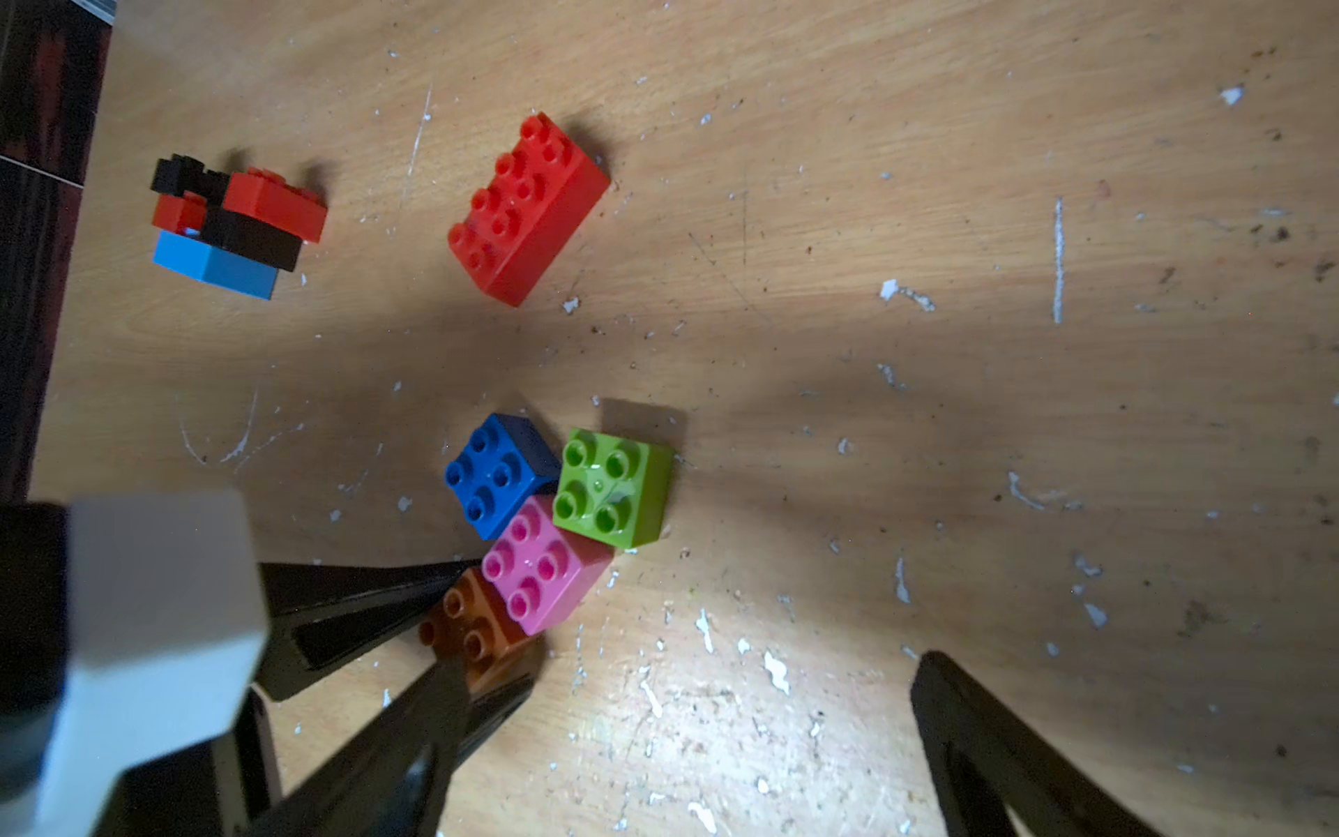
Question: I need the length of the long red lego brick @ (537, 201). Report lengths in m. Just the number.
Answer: 0.061

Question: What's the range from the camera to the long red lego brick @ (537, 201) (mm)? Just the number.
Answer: 177

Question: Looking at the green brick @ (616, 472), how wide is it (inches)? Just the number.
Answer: 1.4

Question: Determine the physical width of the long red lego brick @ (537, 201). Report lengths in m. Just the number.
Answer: 0.036

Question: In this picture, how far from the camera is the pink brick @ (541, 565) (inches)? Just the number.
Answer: 6.1

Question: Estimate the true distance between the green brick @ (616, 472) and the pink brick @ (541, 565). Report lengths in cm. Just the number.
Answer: 4.0

